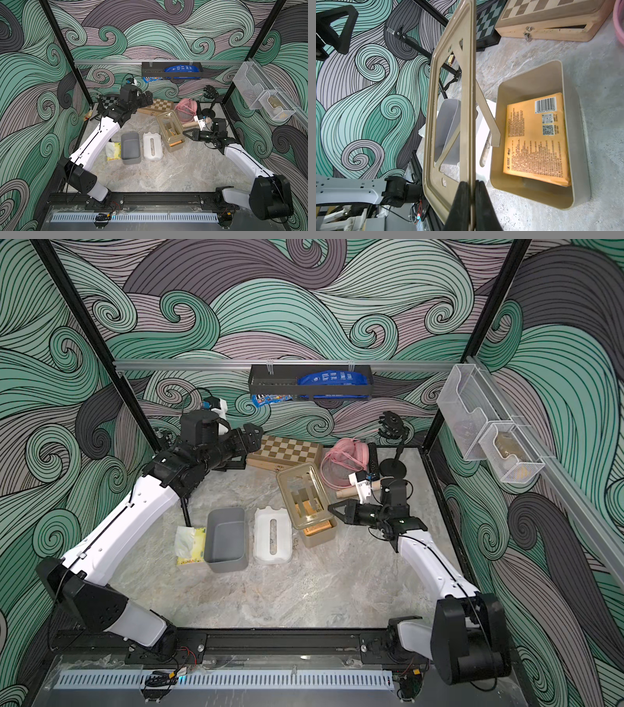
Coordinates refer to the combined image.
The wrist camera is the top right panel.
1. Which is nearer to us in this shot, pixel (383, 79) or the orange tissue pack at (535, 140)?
the orange tissue pack at (535, 140)
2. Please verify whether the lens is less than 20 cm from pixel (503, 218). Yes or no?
no
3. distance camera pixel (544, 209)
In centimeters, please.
22 cm
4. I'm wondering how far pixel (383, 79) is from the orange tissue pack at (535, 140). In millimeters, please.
740 mm
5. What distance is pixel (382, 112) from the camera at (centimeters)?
68 cm
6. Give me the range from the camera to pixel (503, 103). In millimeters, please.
253 mm
